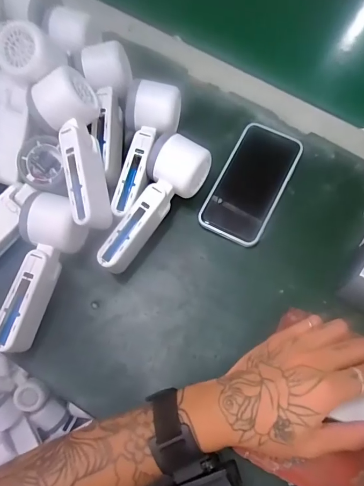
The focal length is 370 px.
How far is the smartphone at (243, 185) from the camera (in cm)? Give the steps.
Opposite edges: (276, 131), (223, 237)
Physical size across the view ≈ 13.8 cm
Apparent size = √((276 − 223)² + (237 − 131)²) = 119 px
Depth = focal length × physical size ÷ apparent size = 370 × 13.8 ÷ 119 = 42.9 cm
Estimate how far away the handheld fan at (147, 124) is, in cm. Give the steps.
Opposite edges: (142, 79), (121, 217)
Physical size across the view ≈ 15.7 cm
Apparent size = √((142 − 121)² + (217 − 79)²) = 140 px
Depth = focal length × physical size ÷ apparent size = 370 × 15.7 ÷ 140 = 41.5 cm
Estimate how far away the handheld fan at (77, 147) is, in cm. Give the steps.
Opposite edges: (53, 69), (108, 227)
Physical size across the view ≈ 17.2 cm
Apparent size = √((108 − 53)² + (227 − 69)²) = 167 px
Depth = focal length × physical size ÷ apparent size = 370 × 17.2 ÷ 167 = 38.1 cm
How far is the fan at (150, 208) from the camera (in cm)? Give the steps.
Opposite edges: (185, 137), (114, 273)
Physical size across the view ≈ 16.7 cm
Apparent size = √((185 − 114)² + (273 − 137)²) = 153 px
Depth = focal length × physical size ÷ apparent size = 370 × 16.7 ÷ 153 = 40.4 cm
